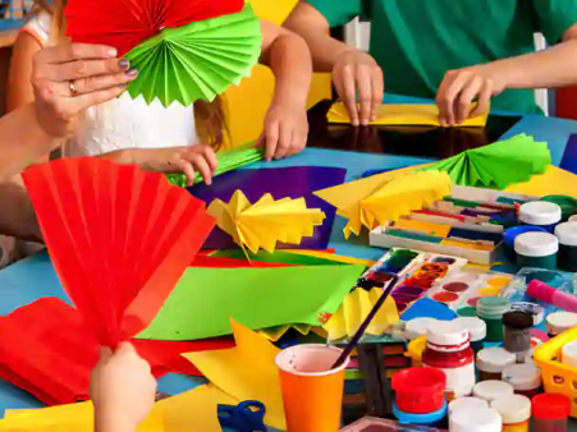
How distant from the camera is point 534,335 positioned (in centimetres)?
109

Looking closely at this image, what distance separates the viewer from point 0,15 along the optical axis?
119 inches

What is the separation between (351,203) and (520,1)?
1.01 m

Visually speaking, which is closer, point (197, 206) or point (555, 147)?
point (197, 206)

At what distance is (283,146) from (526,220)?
55 centimetres

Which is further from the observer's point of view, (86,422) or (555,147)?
(555,147)

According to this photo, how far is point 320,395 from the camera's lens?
925 mm

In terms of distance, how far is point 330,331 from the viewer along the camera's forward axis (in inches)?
44.6

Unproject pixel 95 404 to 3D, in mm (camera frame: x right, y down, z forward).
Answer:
(-165, 162, 864)

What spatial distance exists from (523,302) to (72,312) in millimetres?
526

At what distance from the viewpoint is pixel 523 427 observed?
0.95 meters

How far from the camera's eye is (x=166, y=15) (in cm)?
119

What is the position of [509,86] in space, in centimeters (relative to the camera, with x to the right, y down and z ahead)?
(43, -25, 201)

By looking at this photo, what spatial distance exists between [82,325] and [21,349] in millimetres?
91

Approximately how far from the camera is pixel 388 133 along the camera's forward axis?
187 centimetres

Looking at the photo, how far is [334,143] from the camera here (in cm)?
183

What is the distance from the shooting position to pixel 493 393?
968mm

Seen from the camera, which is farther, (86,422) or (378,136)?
(378,136)

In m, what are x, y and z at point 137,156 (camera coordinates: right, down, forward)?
(-0.25, -0.10, 1.67)

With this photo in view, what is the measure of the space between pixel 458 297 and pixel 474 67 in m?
0.92

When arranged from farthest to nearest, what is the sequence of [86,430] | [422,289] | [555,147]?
[555,147] > [422,289] > [86,430]

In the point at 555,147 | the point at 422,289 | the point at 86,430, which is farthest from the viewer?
the point at 555,147

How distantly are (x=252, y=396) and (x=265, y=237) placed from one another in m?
0.35
